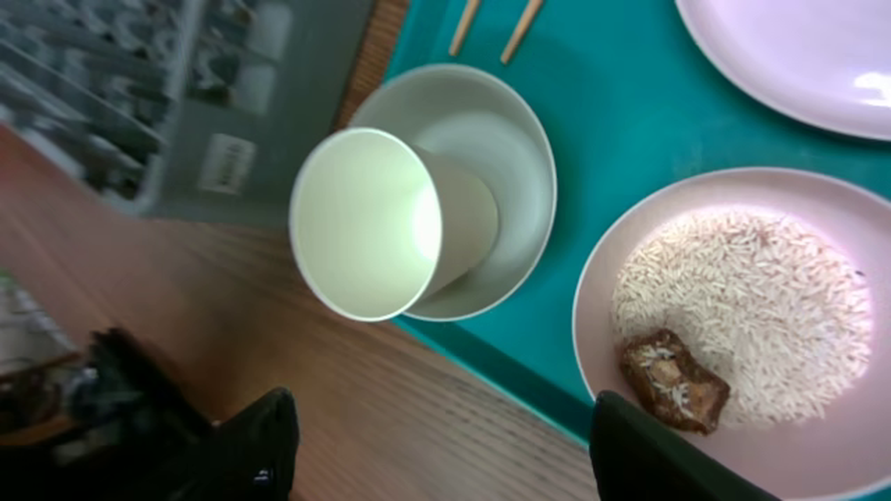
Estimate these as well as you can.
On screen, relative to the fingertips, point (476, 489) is lower.
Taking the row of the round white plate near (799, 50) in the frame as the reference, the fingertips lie below it.
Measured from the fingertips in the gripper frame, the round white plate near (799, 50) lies 14.4 cm to the right, 6.9 cm up and 12.7 cm forward.
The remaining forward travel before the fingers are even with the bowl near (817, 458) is 4.8 cm.
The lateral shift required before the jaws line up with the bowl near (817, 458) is 13.9 cm to the right.
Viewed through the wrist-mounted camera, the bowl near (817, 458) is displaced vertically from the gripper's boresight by 6.9 cm down.
